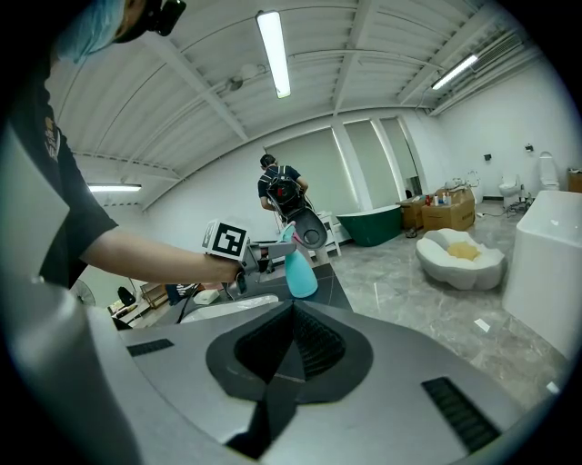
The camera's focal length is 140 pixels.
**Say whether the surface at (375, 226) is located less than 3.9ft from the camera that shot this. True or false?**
False.

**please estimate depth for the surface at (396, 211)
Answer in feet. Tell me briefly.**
Estimated at 7.0ft.

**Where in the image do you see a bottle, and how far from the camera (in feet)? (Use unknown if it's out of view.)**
(300, 269), 1.2ft

